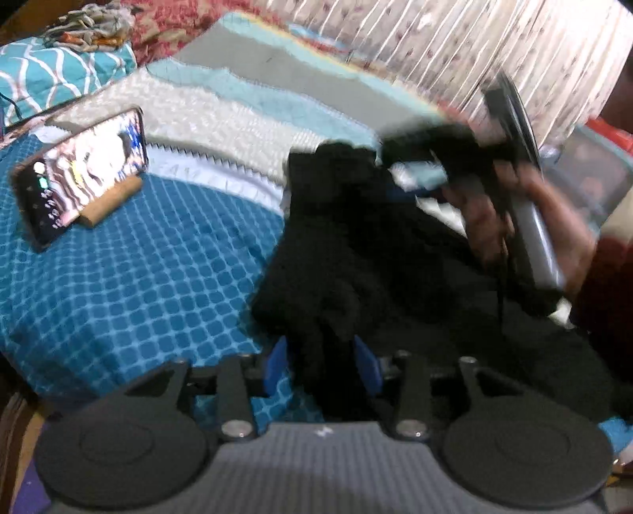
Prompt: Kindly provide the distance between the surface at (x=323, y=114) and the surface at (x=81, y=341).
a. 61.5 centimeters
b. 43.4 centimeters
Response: a

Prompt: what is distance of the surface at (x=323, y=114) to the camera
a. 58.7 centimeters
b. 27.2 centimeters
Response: a

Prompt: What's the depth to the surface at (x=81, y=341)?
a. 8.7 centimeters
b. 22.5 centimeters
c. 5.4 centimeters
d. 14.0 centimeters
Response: d

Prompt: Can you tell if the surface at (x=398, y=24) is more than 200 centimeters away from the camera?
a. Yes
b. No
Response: b

